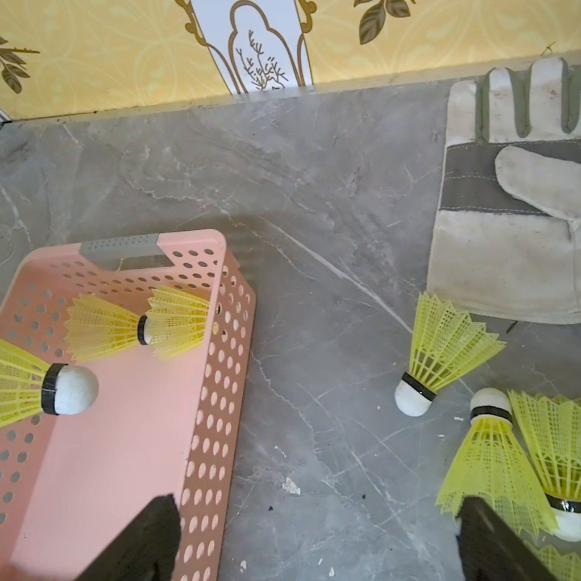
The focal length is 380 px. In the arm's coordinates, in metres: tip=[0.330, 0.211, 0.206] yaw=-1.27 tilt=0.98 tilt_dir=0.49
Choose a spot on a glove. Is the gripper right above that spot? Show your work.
Glove: at (519, 233)
Where the gripper would land: (390, 521)
Gap right in the image: about 0.127 m
Gap up in the image: about 0.199 m
Image right, in the arm's axes = (cos(yaw), sin(yaw)) = (cos(-1.27), sin(-1.27)) = (0.296, -0.955)
Image up, in the arm's axes = (-sin(yaw), cos(yaw)) = (0.955, 0.296)
Move = gap right * image right + gap up * image up = 0.127 * (0.296, -0.955) + 0.199 * (0.955, 0.296) = (0.228, -0.062) m
Goal = tip + move = (0.330, 0.211) + (0.228, -0.062) = (0.558, 0.149) m
Length of the move = sqrt(0.228^2 + (-0.062)^2) = 0.236 m
Lined up (within 0.02 m)? 0.236 >= 0.02, so no
